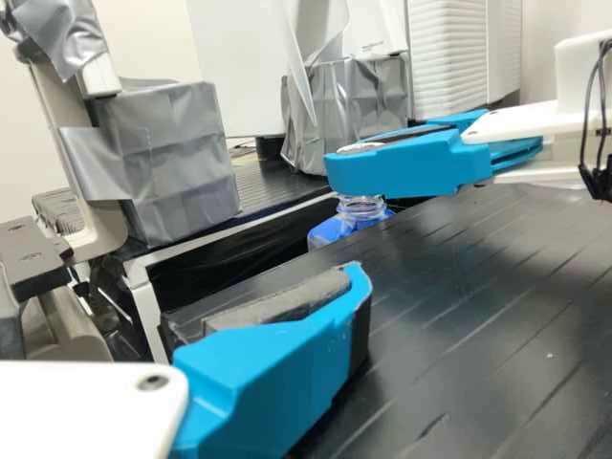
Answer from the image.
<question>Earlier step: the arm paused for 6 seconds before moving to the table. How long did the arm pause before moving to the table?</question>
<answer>The arm paused for 6 seconds.</answer>
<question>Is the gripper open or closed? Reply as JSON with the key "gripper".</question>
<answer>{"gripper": "open"}</answer>
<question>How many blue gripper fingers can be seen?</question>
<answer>Two fingers</answer>
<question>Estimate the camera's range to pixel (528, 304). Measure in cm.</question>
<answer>Roughly 17.9 cm.</answer>
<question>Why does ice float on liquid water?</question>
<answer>Ice floats because it is less dense than liquid water.</answer>
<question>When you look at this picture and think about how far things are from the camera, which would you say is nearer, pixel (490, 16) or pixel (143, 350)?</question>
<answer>Pixel (143, 350).</answer>
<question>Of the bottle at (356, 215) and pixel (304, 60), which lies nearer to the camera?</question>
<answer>The bottle at (356, 215).</answer>
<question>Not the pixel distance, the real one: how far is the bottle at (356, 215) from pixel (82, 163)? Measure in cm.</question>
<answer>Roughly 20.1 cm.</answer>
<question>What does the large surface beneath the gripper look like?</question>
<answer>Dark, with streaky lines</answer>
